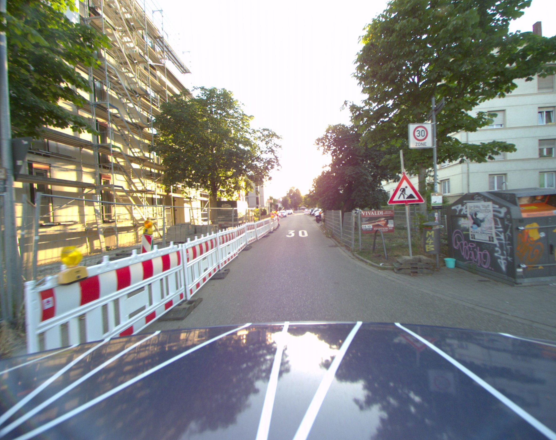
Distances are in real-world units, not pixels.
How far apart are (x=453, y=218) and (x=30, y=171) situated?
49.9 feet

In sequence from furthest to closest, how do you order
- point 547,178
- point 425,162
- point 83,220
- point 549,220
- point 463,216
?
point 547,178 > point 83,220 > point 425,162 > point 463,216 > point 549,220

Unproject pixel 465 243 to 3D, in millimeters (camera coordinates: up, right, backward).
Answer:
(-532, 4348, -4773)

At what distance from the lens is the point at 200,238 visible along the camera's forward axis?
12043 mm

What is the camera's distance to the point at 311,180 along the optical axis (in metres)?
44.5

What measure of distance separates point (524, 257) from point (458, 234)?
1.31 m

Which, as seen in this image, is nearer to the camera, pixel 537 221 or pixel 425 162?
pixel 537 221

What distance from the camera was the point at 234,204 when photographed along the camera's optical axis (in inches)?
721

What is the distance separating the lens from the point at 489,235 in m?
4.13

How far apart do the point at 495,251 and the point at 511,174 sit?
78.6 ft

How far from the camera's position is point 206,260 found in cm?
521

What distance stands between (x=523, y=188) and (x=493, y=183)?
251 centimetres

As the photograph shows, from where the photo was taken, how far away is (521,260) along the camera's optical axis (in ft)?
11.9

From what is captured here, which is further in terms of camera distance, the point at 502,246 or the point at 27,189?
the point at 27,189

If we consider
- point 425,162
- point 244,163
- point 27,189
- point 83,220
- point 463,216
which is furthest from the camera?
point 244,163

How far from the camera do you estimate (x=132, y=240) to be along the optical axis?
14505 millimetres

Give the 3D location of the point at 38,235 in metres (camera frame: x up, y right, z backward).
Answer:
(-0.58, -9.05, -8.62)

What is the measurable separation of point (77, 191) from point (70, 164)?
1.31 metres

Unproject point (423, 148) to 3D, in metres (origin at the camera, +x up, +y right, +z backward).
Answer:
(1.72, 3.52, -4.95)

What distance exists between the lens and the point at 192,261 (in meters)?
4.36

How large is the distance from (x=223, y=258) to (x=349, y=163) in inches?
401

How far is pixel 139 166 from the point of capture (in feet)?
49.1

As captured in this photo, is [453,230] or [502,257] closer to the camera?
[502,257]
